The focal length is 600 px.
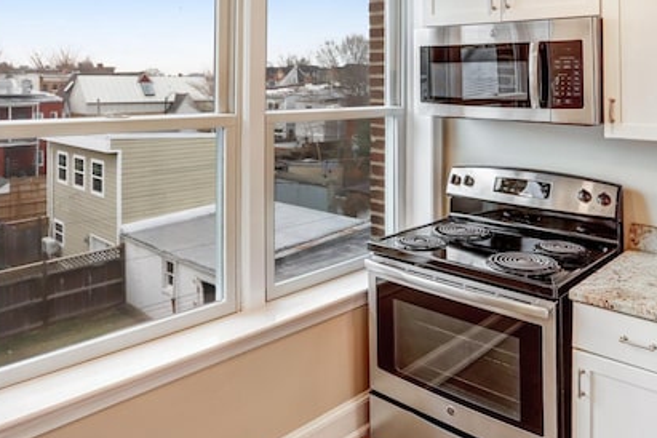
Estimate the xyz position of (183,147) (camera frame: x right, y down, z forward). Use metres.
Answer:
(-0.52, -0.26, 2.16)

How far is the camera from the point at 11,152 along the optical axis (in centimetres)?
176

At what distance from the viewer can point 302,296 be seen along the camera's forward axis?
2545 mm

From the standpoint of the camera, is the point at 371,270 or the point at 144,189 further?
the point at 371,270

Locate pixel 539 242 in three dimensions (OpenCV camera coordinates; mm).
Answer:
(879, 94, 2496)

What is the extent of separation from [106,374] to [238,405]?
531 millimetres

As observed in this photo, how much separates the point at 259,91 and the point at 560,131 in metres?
1.33

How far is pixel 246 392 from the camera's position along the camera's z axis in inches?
88.1

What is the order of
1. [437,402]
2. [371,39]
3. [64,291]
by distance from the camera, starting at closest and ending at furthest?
[64,291], [437,402], [371,39]

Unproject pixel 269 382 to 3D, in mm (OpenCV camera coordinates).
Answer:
(-223, 617, 2319)

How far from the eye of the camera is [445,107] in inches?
102

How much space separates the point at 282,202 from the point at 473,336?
927 mm

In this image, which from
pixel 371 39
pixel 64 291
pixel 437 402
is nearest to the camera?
pixel 64 291

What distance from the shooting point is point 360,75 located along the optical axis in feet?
9.23

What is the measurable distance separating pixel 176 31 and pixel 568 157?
171 centimetres

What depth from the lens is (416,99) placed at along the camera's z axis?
8.93 ft

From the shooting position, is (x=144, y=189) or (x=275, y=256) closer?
(x=144, y=189)

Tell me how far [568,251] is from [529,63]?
2.45 feet

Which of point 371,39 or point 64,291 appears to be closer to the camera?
point 64,291

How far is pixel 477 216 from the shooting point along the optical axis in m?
2.81

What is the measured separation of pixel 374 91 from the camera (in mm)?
2901

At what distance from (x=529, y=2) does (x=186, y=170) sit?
4.87 feet

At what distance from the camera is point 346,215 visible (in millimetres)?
2835
